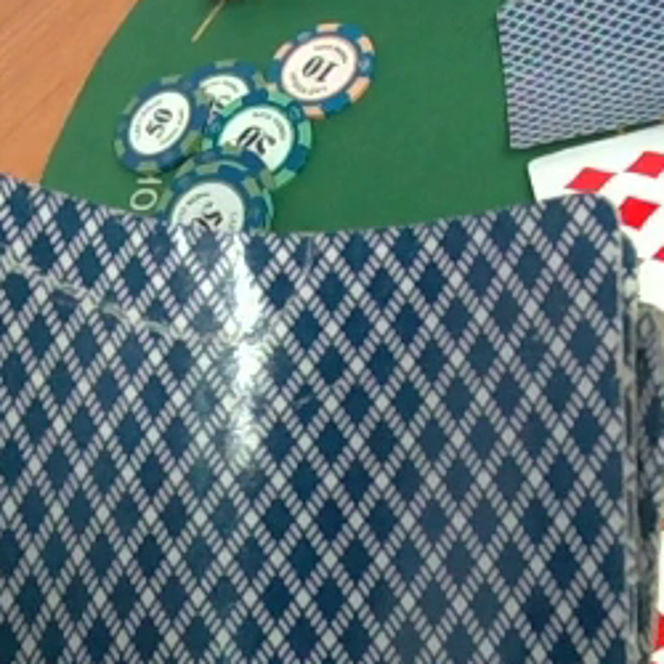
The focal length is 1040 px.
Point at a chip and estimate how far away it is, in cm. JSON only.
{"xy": [325, 67], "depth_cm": 36.6}
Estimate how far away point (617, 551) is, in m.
0.069
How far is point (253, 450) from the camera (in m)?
0.072
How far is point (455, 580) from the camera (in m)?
0.070
